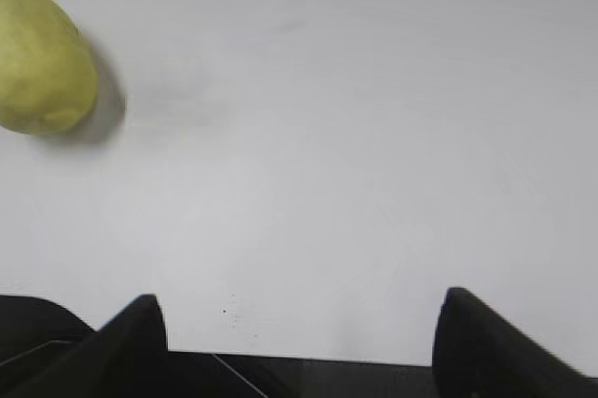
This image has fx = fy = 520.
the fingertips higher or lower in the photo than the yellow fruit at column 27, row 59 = lower
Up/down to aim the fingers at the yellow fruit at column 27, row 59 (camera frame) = up
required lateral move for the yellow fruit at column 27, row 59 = left
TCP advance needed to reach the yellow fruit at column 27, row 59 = 0.159 metres
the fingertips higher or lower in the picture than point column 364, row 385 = higher
